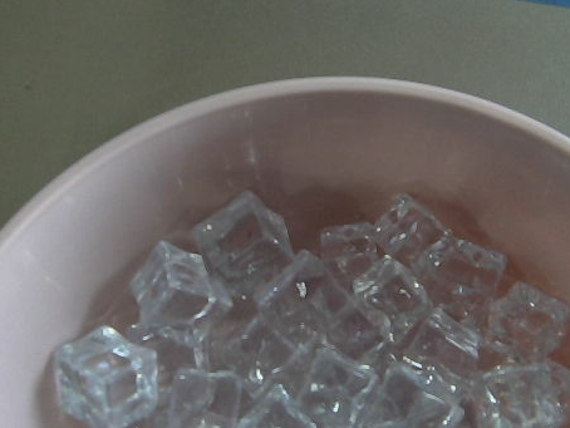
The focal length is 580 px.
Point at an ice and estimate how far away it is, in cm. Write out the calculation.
Pixel: (104, 373)
Edges: (59, 349), (152, 409)
Size in pixels = √((152 - 59)² + (409 - 349)²) = 111 px
True size ≈ 3.3 cm
Distance = focal length · true size / size in pixels = 580 · 3.3 / 111 = 17.2 cm
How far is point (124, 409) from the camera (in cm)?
17.6
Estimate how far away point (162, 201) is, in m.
0.169
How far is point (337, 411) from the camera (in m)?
0.172
